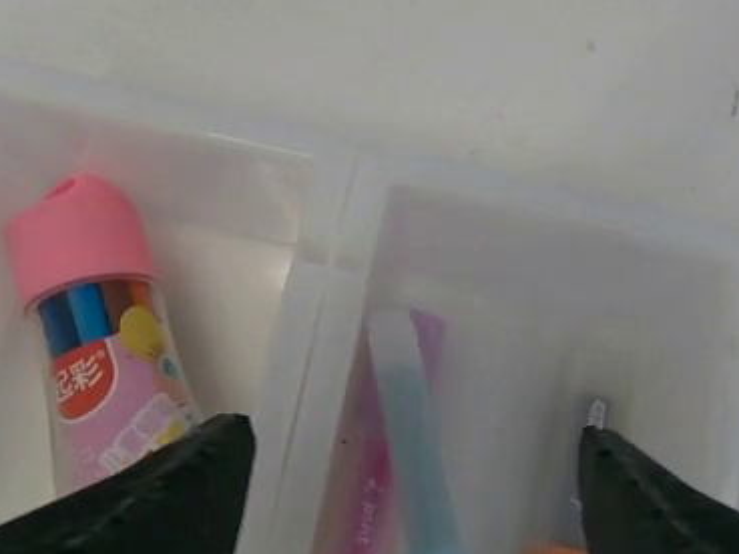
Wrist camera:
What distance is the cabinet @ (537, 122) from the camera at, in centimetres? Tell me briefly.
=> I can't see the cabinet here.
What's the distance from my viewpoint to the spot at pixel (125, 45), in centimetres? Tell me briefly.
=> Its depth is about 31.9 cm.
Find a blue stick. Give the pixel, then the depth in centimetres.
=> (426, 548), 25.0 cm
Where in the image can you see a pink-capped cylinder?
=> (89, 338)
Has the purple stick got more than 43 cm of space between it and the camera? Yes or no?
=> no
